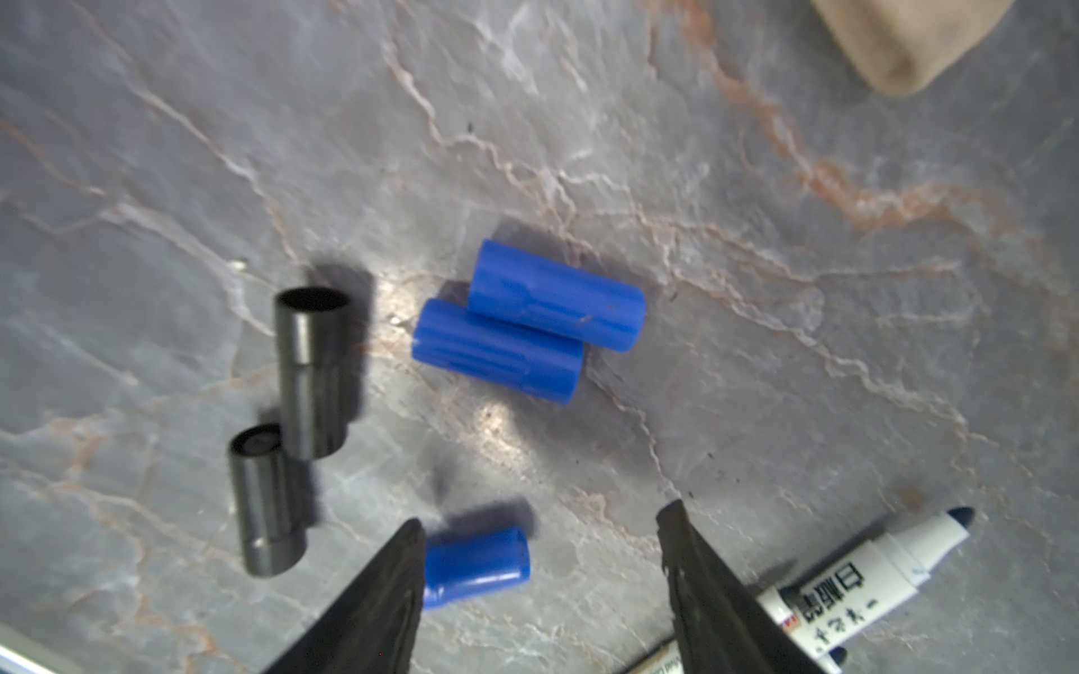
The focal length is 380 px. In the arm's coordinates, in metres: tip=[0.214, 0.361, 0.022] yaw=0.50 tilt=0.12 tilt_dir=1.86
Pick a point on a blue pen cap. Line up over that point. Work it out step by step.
Blue pen cap: pixel (481, 565)
Going straight down, the gripper lands at: (541, 503)
Offset right in the picture ≈ -0.016 m
Offset up in the picture ≈ -0.011 m
Picture right, in the arm's axes = (cos(yaw), sin(yaw)) = (cos(0.50), sin(0.50)) = (0.878, 0.479)
Picture up, in the arm's axes = (-sin(yaw), cos(yaw)) = (-0.479, 0.878)
Move = offset right × picture right + offset up × picture up = -0.016 × (0.878, 0.479) + (-0.011) × (-0.479, 0.878) = (-0.009, -0.017) m
Goal = tip + move = (0.214, 0.361) + (-0.009, -0.017) = (0.205, 0.344) m
Length of the move = √((-0.009)² + (-0.017)²) = 0.019 m
Lined up to begin with (within 0.02 m)? 0.019 < 0.02, so yes
